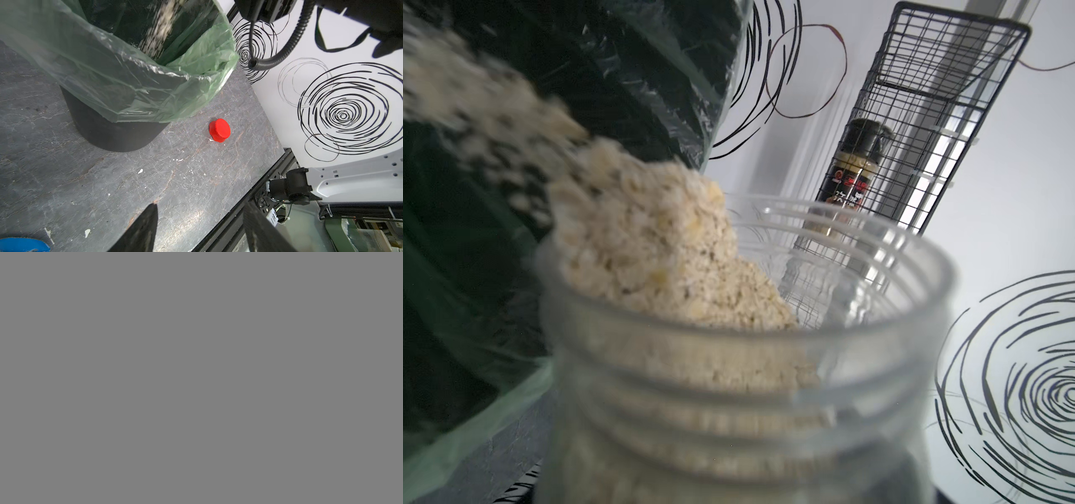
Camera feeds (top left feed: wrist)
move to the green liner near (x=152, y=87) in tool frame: Left 4 cm, up 6 cm and forward 5 cm.
